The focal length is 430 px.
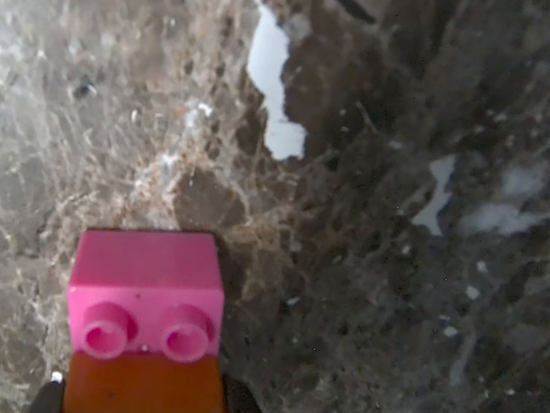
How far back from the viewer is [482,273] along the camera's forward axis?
127mm

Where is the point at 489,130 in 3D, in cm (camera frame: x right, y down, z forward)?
(4.2, -1.6, 10.8)

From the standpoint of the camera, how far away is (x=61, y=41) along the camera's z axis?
7.6 centimetres

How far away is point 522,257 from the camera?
0.127 metres

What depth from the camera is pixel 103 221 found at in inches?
3.83

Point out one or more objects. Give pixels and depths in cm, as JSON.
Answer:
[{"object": "orange brick", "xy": [140, 400], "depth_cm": 8.1}]

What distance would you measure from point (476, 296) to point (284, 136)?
0.065 m

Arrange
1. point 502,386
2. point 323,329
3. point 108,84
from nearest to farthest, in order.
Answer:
point 108,84 < point 323,329 < point 502,386

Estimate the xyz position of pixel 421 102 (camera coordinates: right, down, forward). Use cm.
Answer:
(2.8, -2.1, 10.1)

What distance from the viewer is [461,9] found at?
94mm

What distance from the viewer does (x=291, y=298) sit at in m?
0.120

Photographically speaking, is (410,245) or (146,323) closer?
(146,323)

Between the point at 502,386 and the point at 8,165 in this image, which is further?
the point at 502,386

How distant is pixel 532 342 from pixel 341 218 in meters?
0.065

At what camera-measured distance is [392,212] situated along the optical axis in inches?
4.46

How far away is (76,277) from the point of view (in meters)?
0.084

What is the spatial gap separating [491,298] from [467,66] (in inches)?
2.30

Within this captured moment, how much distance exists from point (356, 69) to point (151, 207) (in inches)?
2.02
